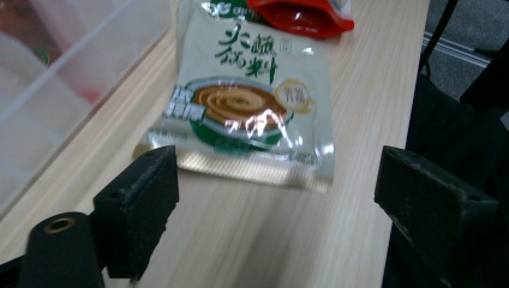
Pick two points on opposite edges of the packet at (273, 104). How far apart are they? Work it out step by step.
Actual span ≈ 10.5 cm
Edges: (177, 79), (330, 120)
Apparent span = √((330 − 177)² + (120 − 79)²) = 158 px
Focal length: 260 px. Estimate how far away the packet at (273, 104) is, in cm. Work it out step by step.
Depth = focal length × actual span ÷ apparent span = 260 × 10.5 ÷ 158 = 17.3 cm
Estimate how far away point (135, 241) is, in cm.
6.7
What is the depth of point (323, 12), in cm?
20.6
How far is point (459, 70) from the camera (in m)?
1.058
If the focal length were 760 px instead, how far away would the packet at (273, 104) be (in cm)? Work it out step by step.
Depth = focal length × actual span ÷ apparent span = 760 × 10.5 ÷ 158 = 50.5 cm
